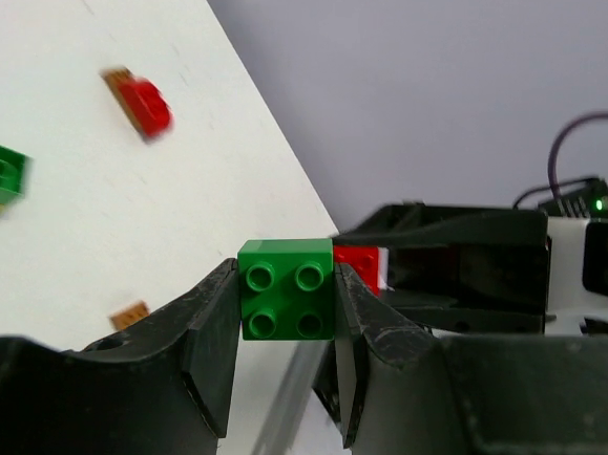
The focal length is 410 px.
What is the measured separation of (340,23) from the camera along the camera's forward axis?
0.684 metres

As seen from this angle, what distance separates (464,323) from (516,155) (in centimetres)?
56.3

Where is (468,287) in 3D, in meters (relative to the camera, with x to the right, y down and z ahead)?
(0.104, 0.038, 0.260)

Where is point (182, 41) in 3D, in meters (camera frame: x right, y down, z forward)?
(-0.170, -0.260, 0.567)

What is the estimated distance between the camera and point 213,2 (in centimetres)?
72.1

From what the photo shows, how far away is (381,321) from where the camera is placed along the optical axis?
0.293ft

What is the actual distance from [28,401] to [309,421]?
1.760 ft

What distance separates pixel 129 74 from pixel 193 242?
193 mm

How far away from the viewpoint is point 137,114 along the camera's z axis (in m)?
0.428

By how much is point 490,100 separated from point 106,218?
0.611 meters

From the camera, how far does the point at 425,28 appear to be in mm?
654

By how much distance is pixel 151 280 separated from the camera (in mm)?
390

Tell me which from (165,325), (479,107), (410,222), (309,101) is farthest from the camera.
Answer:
(309,101)

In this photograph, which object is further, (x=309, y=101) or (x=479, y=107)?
(x=309, y=101)

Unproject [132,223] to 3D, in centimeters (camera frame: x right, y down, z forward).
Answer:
(-16.4, -0.4, 39.3)

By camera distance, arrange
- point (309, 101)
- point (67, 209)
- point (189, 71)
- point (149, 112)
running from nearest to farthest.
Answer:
point (67, 209), point (149, 112), point (189, 71), point (309, 101)

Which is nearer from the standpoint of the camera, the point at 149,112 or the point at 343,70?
the point at 149,112

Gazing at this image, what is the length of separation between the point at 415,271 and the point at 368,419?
0.749ft

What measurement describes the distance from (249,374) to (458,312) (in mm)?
293

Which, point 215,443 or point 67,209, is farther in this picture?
point 67,209

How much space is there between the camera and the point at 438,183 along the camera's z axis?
2.508 ft

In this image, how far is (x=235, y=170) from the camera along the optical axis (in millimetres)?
573

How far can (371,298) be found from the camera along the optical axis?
105 mm
